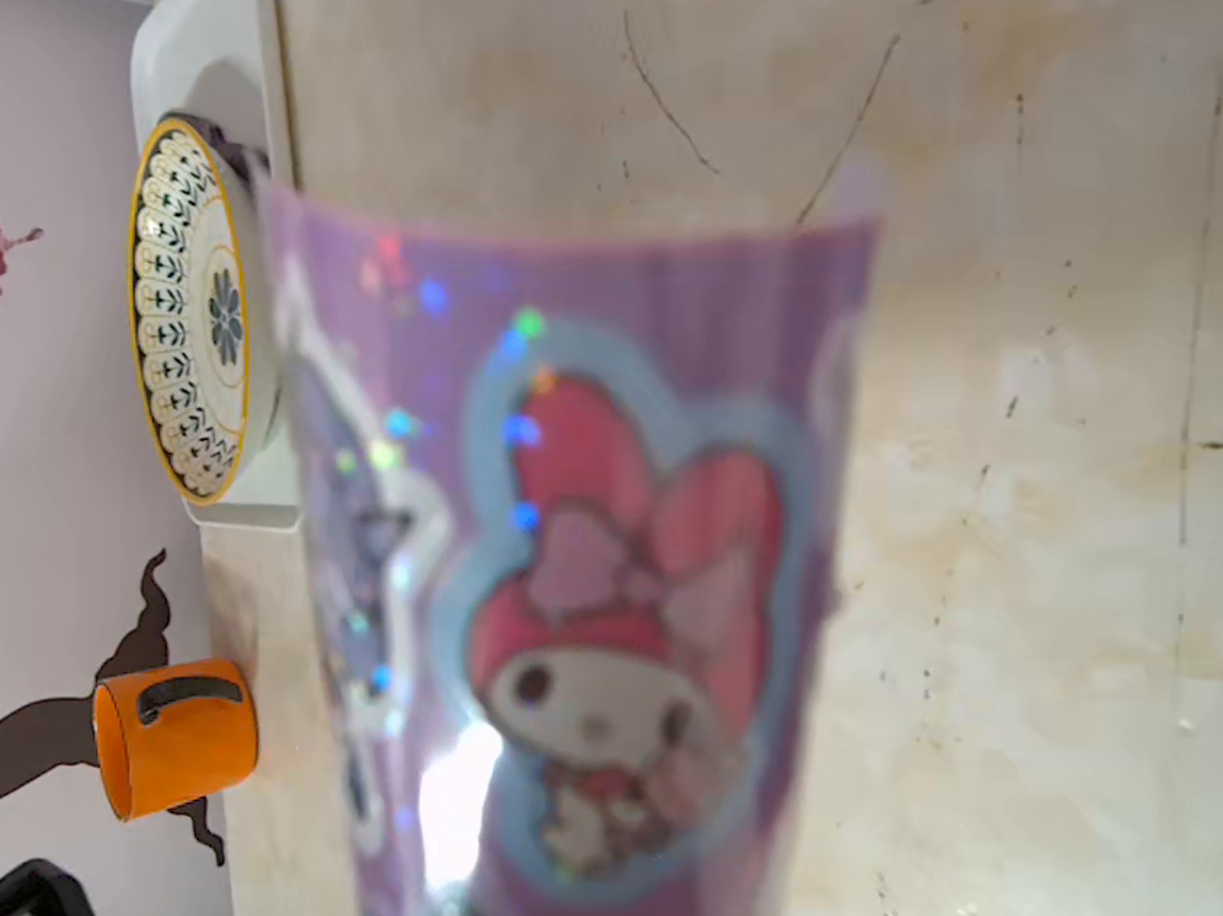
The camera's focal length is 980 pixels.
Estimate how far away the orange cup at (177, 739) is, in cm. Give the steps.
True span: about 8.1 cm
Edges: (161, 670), (191, 798)
Span in the image = sqrt((191 - 161)^2 + (798 - 670)^2) = 131 px
Distance from the camera = focal length * true span / span in the image = 980 * 8.1 / 131 = 60.6 cm
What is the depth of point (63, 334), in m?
0.70
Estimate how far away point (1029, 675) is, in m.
0.23
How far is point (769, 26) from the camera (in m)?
0.27
